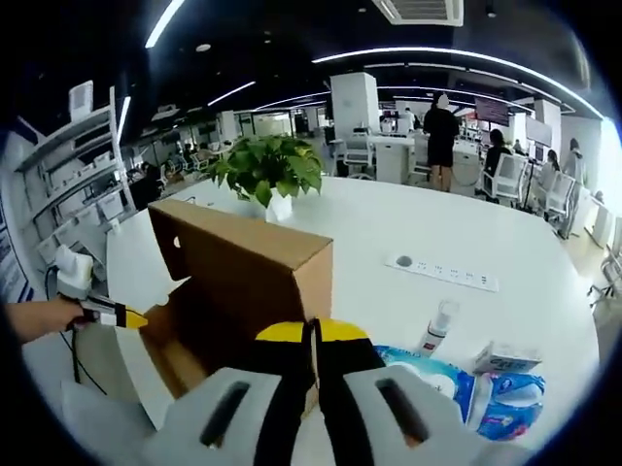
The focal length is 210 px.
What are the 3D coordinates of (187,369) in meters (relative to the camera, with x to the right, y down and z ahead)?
(-0.215, 0.243, 0.242)

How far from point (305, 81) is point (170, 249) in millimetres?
6175

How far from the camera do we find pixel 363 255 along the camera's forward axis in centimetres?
48.9

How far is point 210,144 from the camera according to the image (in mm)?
5371

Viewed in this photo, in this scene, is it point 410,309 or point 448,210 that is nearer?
point 410,309

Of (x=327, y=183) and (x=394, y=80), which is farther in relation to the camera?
(x=394, y=80)

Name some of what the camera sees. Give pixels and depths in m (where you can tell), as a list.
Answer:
- little carton [505,357]
- lid [243,256]
- small bottle [439,325]: 0.192 m
- potted plant [266,171]: 0.578 m
- power strip [442,272]: 0.394 m

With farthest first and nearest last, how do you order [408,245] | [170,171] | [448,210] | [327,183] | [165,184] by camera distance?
[170,171], [165,184], [327,183], [448,210], [408,245]

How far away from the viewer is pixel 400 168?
8.891 feet

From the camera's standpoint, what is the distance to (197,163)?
4892 mm

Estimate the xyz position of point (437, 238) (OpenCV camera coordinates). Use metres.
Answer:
(0.363, 0.026, 0.510)

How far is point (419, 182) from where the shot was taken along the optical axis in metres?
2.730

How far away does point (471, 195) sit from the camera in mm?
2164

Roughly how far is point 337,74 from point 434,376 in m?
6.080

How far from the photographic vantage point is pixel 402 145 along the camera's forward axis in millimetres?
2580

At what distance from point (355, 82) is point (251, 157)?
5.386 metres

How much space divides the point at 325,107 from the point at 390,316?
6.004m

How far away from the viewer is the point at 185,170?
5045 millimetres
